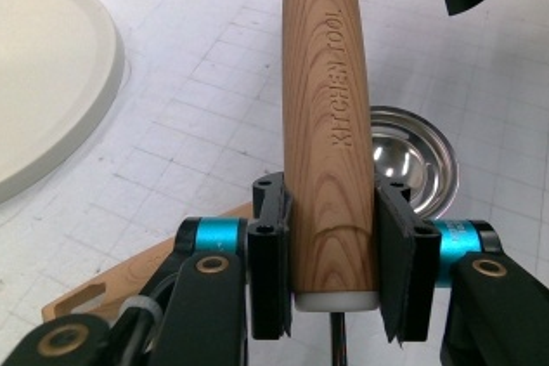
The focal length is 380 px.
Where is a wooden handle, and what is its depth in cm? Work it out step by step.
Location: (328, 155)
Opposite edges: (285, 145), (370, 142)
Size in pixels = sqrt((370 - 285)**2 + (145 - 142)**2) = 85 px
Real size ~ 1.9 cm
Distance = focal length * real size / size in pixels = 380 * 1.9 / 85 = 8.5 cm
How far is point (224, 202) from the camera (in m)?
0.19
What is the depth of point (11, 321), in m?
0.17
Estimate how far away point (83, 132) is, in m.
0.21
